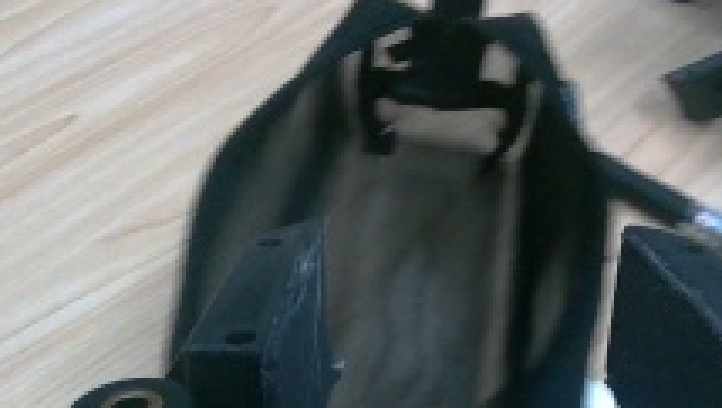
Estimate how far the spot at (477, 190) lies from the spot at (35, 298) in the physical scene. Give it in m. 0.148 m
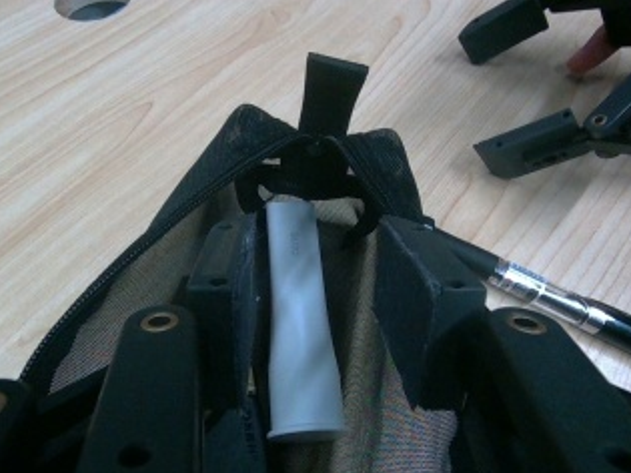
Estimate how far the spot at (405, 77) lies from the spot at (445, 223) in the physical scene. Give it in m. 0.097 m
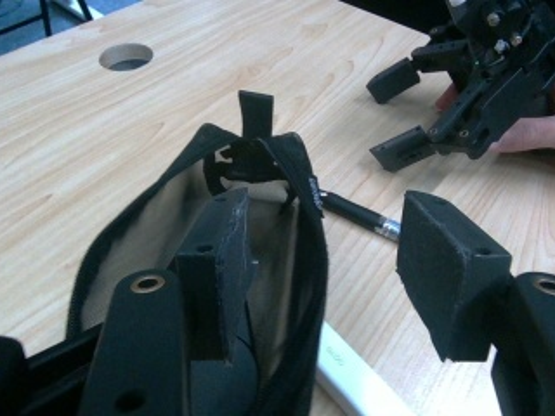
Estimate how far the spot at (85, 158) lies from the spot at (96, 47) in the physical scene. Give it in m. 0.156 m
